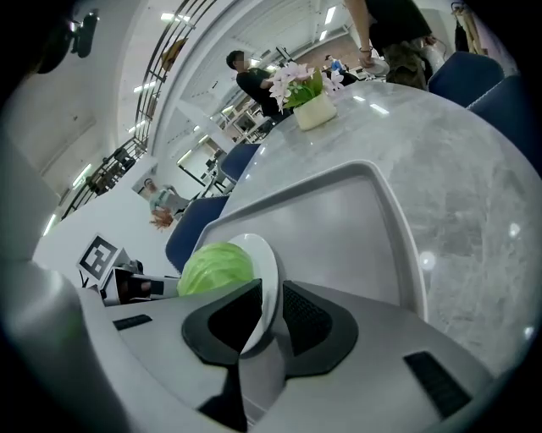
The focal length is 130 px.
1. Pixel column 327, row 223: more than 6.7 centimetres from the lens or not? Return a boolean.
True
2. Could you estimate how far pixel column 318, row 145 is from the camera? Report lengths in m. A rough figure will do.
0.25 metres.
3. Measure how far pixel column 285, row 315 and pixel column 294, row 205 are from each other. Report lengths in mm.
130 millimetres.
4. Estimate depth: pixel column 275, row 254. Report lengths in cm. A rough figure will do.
15 centimetres.
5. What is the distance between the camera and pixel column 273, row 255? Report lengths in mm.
146 millimetres.
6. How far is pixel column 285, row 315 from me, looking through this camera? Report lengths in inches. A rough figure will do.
4 inches.
